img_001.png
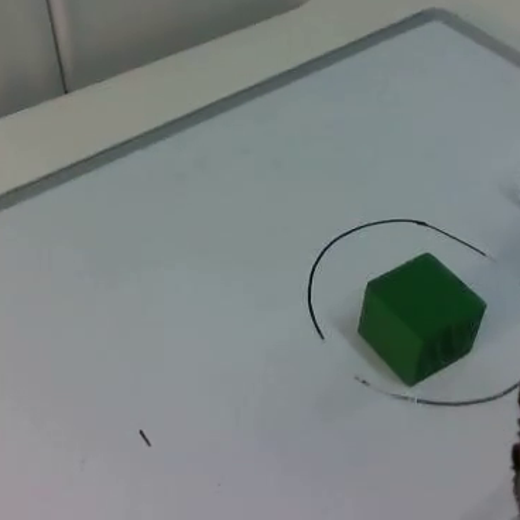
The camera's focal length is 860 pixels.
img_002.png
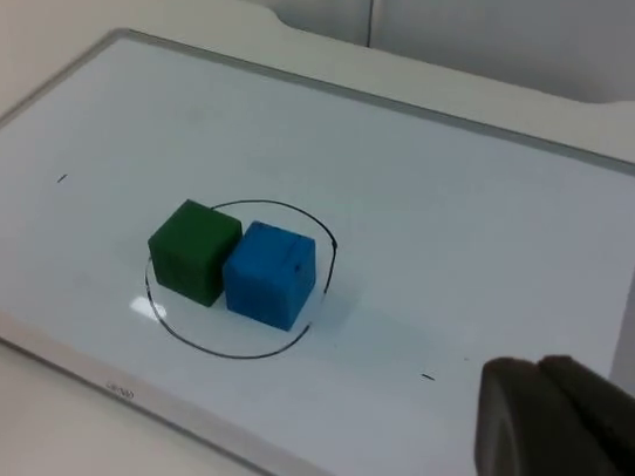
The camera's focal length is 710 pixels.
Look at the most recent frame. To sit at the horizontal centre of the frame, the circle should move right.
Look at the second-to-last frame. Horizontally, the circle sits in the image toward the right.
